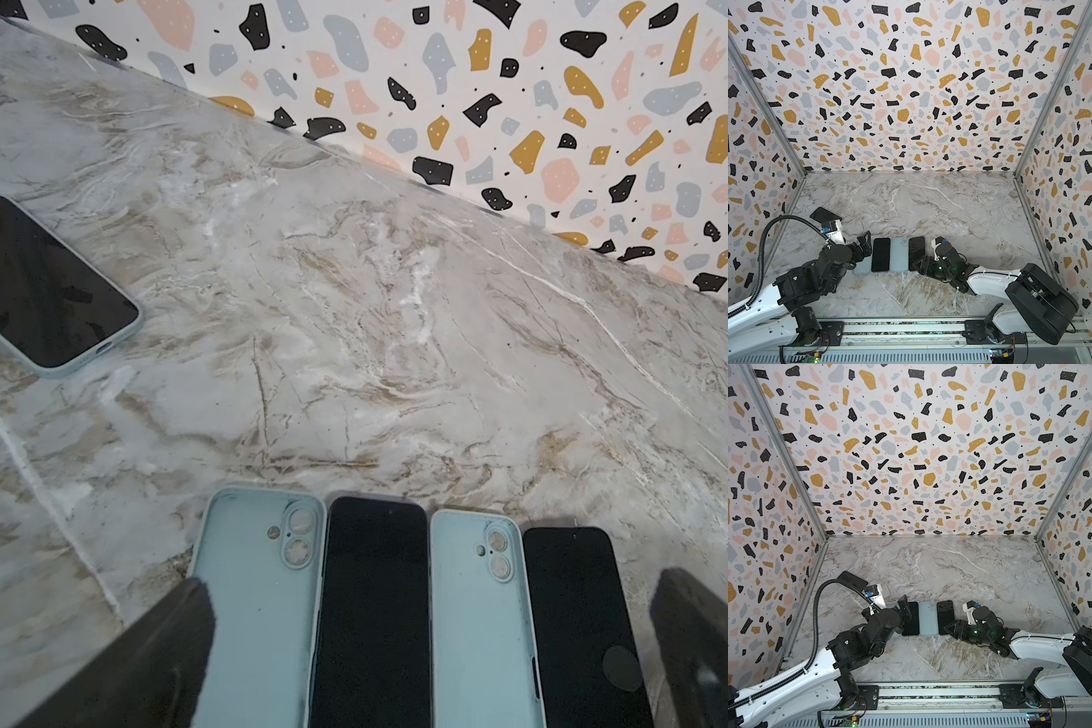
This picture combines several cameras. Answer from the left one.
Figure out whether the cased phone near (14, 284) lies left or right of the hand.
Should be left.

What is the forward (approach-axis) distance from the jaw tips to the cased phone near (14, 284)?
23.7 centimetres more.

